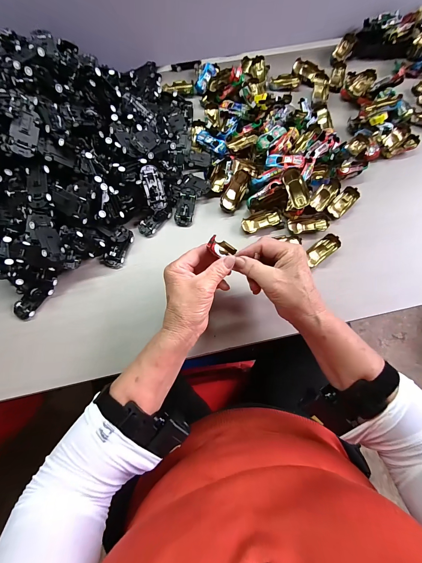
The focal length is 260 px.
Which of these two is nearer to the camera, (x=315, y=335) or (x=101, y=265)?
(x=315, y=335)

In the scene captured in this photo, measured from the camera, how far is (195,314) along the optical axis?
0.292 metres

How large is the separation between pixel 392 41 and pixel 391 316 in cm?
92.3

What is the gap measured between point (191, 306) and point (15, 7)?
5.137ft

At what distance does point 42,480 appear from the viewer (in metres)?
0.254

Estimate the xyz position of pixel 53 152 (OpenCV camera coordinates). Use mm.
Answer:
(-219, -180, 361)

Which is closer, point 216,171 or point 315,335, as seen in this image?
point 315,335

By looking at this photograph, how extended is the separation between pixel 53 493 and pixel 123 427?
77 mm

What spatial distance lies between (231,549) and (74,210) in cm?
39.9

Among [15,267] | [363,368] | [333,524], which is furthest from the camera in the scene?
[15,267]

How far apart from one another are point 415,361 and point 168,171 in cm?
123.0

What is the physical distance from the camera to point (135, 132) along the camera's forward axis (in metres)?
0.406

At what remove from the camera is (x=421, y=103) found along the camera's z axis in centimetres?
51.2

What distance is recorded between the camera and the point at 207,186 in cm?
43.8

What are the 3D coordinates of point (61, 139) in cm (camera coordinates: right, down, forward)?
(-20.8, -19.7, 35.9)

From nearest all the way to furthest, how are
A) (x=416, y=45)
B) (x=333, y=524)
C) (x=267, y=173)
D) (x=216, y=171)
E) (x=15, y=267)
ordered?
(x=333, y=524) → (x=15, y=267) → (x=267, y=173) → (x=216, y=171) → (x=416, y=45)

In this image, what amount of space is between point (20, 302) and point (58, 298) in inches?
2.03

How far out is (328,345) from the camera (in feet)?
0.936

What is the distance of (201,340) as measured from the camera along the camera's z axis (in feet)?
1.218

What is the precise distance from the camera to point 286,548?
0.582ft

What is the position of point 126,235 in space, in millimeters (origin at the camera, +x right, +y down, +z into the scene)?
(-135, -74, 415)

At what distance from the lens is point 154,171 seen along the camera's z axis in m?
0.406

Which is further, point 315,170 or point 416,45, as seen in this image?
point 416,45
